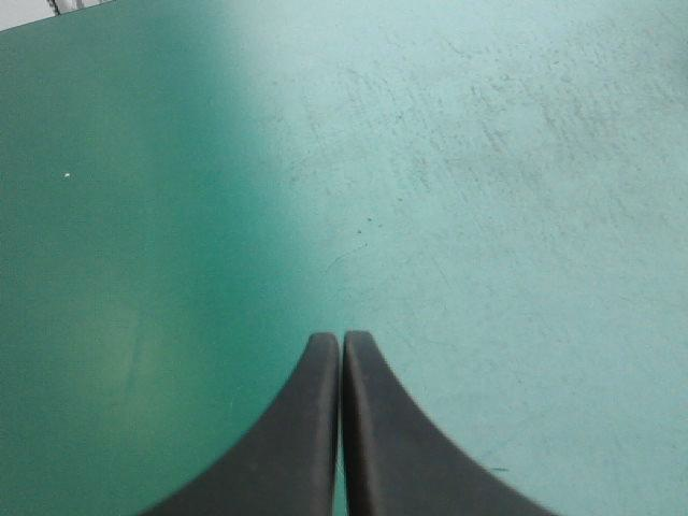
What depth would a depth sensor at the camera report for pixel (370, 119)? I need it in cm.

about 46.5 cm

What's the camera-distance offset of pixel (80, 493) beyond pixel (421, 478)? I need it in cm.

about 25.0 cm

Am I right that pixel (68, 370) is closer to the camera than pixel (106, 242), or not?

yes

Tell me how far into the scene pixel (563, 231) sits, measured from the camera. I need it in cm.

about 37.1 cm

